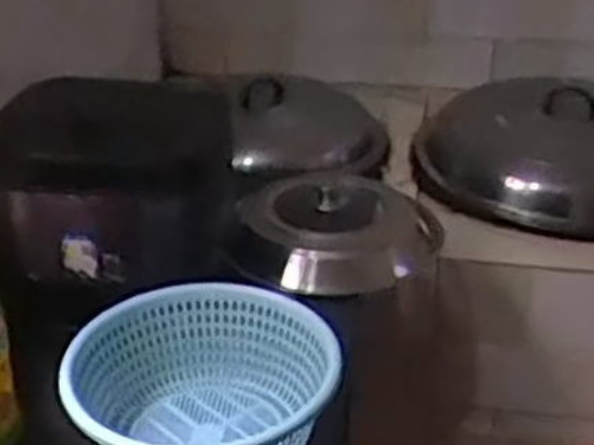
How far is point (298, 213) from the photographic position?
1.33 meters

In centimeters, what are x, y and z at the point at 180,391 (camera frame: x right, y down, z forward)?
(-12.9, 18.6, 106.5)

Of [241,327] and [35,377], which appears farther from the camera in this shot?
[35,377]

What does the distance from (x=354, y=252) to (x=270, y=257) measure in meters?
0.12

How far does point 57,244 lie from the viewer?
113.6cm

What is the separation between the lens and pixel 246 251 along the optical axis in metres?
1.22

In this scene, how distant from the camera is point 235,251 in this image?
121.8cm

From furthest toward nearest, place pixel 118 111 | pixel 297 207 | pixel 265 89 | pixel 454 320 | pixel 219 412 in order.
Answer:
1. pixel 265 89
2. pixel 454 320
3. pixel 297 207
4. pixel 118 111
5. pixel 219 412

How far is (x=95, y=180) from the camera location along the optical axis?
110.7 centimetres

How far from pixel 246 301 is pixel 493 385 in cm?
66.4

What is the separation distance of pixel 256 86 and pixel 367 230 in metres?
0.52

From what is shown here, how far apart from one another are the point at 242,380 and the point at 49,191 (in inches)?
12.81

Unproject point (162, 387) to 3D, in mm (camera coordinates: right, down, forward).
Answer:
(-148, 180, 1059)

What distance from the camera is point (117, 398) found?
3.397 ft

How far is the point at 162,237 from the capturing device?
1165mm

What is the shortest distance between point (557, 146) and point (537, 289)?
0.26 metres

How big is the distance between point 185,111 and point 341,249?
0.911ft

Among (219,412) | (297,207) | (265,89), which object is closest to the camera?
(219,412)

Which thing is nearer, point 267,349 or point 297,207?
point 267,349

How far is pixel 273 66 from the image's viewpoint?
206.2 cm

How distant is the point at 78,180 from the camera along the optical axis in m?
1.11

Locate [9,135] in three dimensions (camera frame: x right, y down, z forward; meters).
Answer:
(-0.322, -0.097, 1.082)
